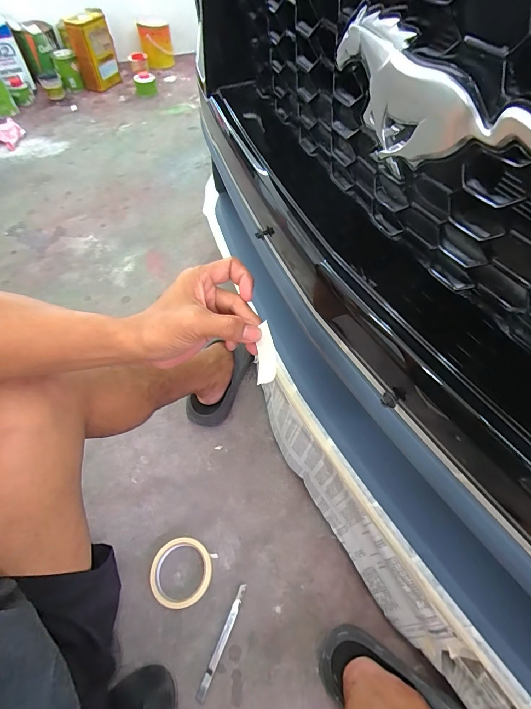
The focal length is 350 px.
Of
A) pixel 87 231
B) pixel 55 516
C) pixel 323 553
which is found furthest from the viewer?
pixel 87 231

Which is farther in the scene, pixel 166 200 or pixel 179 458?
pixel 166 200

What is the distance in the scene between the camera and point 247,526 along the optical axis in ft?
2.021

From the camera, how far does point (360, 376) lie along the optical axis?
0.349m

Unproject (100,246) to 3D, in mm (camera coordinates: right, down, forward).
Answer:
(-478, -312, 1015)

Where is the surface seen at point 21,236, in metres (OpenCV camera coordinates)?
(-0.727, -0.350, 1.043)

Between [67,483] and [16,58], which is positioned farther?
[16,58]

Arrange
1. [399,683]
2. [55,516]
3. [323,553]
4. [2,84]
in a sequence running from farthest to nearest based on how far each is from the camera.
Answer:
[2,84], [323,553], [399,683], [55,516]

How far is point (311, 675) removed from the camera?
0.505 meters

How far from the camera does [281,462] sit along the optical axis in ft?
2.207

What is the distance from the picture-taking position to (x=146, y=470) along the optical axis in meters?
0.668

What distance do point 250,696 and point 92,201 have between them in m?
1.291

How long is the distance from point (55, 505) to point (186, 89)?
1.754 metres

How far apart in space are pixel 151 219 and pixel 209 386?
0.641 metres

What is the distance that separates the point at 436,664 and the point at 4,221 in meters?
1.455

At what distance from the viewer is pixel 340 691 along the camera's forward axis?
0.469 meters

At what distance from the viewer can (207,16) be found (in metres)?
0.495

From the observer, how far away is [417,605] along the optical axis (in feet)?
1.457

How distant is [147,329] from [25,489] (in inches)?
8.93

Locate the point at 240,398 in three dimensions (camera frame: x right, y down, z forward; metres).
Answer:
(-0.055, 0.093, 0.749)

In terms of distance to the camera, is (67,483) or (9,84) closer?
(67,483)

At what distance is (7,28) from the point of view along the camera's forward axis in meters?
1.387

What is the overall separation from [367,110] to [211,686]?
71.1 centimetres
